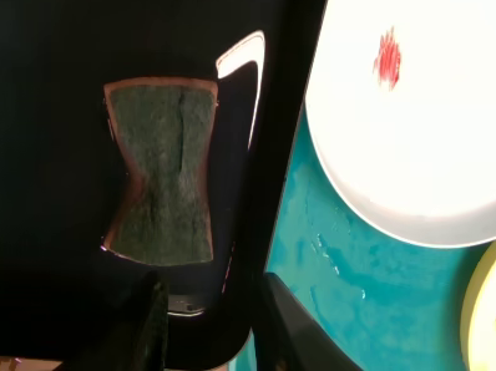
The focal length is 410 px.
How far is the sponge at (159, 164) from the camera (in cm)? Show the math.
Actual span ≈ 9.1 cm
Edges: (159, 264), (160, 77)
Span in pixels = √((160 − 159)² + (264 − 77)²) = 187 px
Depth = focal length × actual span ÷ span in pixels = 410 × 9.1 ÷ 187 = 20.0 cm
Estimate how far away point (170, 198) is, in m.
0.20
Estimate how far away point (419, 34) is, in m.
0.22
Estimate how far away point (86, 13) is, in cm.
20.0
